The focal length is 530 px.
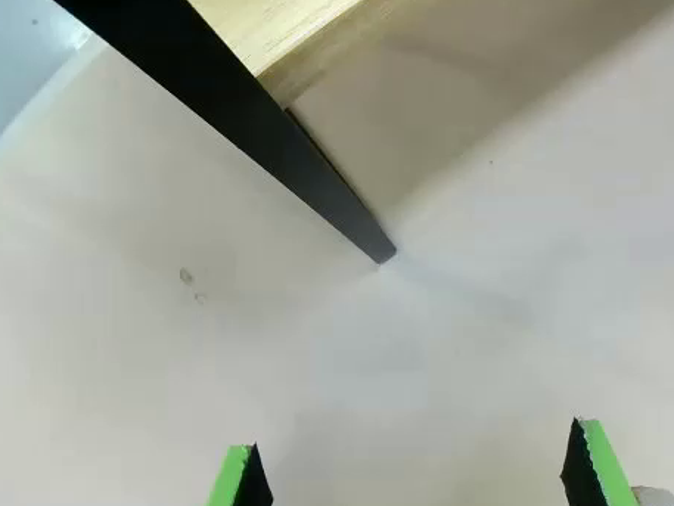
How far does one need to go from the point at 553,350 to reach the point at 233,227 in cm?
15.5

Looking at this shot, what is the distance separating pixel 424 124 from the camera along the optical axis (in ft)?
0.77

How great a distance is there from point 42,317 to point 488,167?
244 millimetres

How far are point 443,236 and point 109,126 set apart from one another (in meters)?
0.19

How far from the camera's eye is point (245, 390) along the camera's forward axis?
0.23m

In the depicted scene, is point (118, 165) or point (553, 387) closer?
point (553, 387)

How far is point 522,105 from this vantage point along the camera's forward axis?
229 millimetres

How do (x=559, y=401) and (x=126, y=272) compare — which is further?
(x=126, y=272)

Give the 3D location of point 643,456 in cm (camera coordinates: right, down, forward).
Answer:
(13.5, 8.7, 19.5)

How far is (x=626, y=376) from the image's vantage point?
203 mm

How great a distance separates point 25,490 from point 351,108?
274mm

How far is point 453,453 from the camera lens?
0.698ft

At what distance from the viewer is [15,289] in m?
0.27

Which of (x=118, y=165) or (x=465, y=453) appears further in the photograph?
(x=118, y=165)

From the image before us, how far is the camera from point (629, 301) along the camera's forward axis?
208mm

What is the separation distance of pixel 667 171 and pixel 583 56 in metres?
0.07

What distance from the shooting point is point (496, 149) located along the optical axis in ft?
0.75

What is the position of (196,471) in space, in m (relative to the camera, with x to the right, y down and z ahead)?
(-0.068, 0.102, 0.233)

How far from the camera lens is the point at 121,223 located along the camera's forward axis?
0.26 m

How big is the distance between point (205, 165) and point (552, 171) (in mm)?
163

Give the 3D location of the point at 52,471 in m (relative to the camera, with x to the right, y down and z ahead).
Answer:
(-0.160, 0.115, 0.248)
